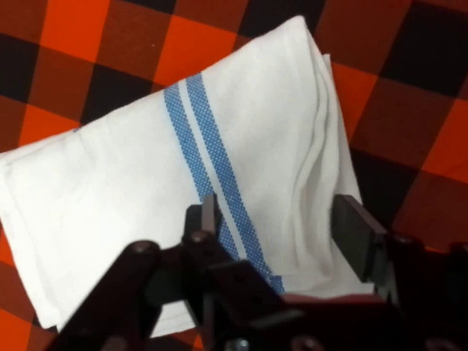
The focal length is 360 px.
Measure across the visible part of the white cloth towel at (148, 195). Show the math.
Actual size ≈ 23.0 cm
Endpoints: (3, 228), (347, 151)
Size in the image = √((347 - 3)² + (228 - 151)²) = 353 px
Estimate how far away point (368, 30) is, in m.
0.19
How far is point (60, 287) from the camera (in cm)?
24.7
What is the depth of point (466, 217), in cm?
19.5
